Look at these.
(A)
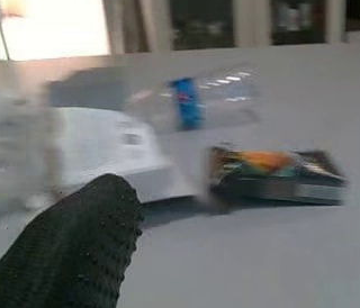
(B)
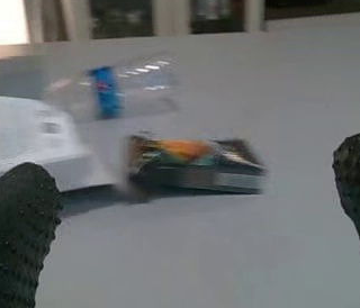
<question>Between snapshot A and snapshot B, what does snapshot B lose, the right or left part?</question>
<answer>Left.</answer>
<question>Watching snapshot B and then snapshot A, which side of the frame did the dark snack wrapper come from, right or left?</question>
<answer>Left.</answer>
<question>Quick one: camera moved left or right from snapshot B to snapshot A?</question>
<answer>Left.</answer>
